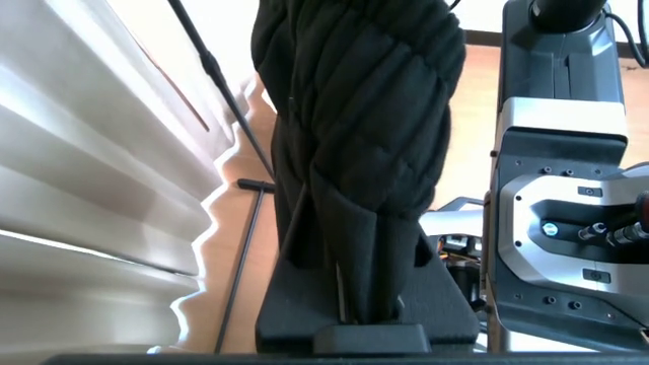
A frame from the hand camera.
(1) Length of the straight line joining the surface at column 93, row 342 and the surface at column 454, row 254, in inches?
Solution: 44.2 in.
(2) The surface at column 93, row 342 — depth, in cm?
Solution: 89.4 cm.
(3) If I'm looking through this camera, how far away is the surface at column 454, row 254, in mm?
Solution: 1144 mm.
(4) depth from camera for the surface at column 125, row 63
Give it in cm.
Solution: 90.7 cm.
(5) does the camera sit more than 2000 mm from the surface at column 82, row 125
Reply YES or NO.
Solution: NO.
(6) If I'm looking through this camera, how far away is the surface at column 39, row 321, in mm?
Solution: 754 mm.
